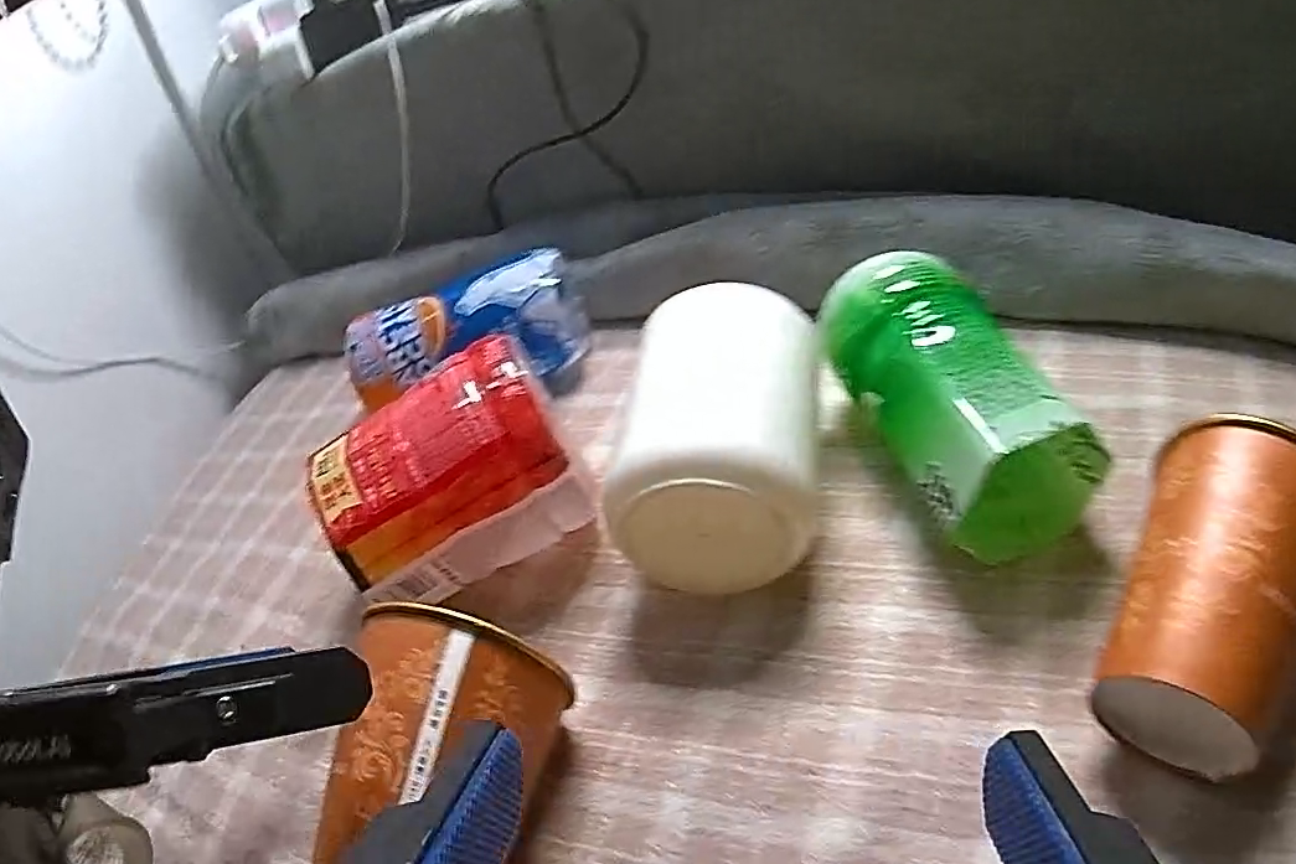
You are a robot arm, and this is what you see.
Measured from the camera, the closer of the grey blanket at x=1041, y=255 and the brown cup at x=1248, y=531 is the brown cup.
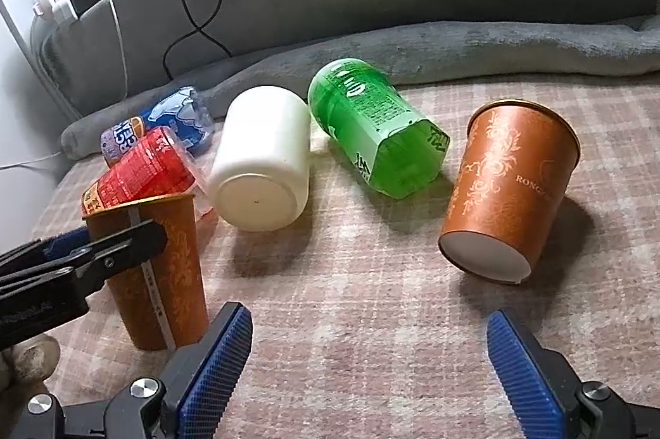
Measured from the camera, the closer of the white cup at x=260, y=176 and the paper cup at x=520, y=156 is the paper cup.
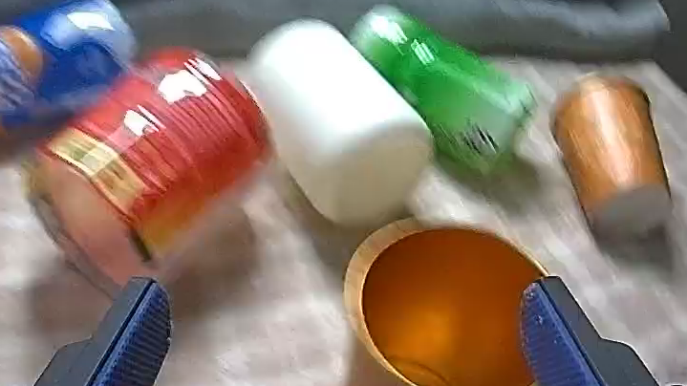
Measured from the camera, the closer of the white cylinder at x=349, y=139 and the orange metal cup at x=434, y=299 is the orange metal cup.
